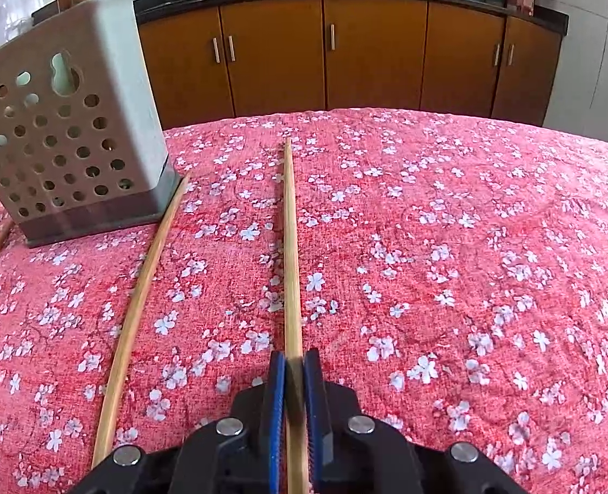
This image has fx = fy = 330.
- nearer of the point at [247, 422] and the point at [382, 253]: point at [247, 422]
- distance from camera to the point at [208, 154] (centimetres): 24.6
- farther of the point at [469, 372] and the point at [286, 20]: point at [286, 20]
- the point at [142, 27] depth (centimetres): 93.8
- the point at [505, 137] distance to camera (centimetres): 27.7
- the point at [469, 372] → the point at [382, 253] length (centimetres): 7.3
